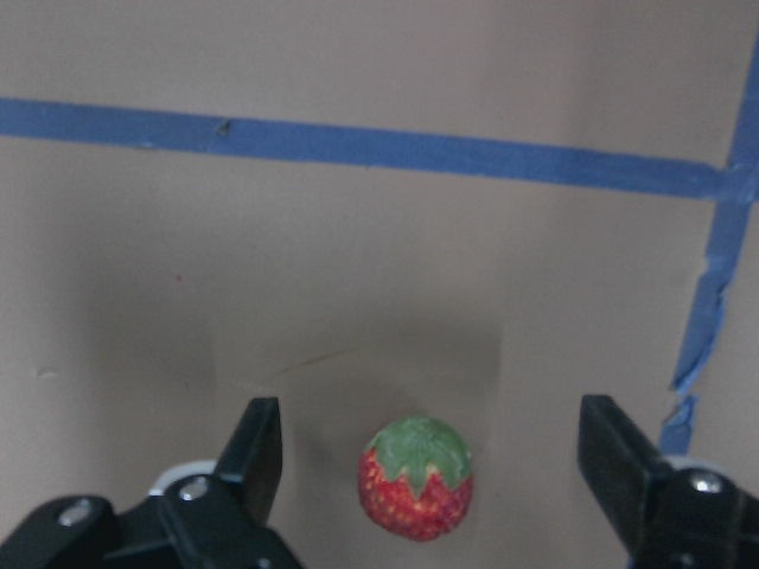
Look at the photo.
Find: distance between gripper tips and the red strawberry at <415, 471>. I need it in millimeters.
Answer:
18 mm from the fingertips.
